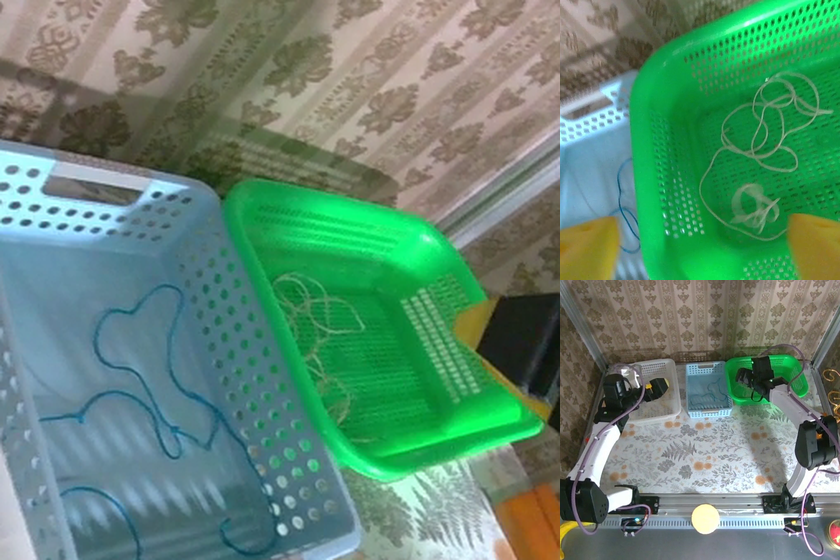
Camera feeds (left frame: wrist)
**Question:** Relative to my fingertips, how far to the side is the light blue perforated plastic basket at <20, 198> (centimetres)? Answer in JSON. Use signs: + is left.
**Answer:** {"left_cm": 14.2}

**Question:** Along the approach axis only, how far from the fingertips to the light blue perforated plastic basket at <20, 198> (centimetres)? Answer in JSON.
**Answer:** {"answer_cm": 35.9}

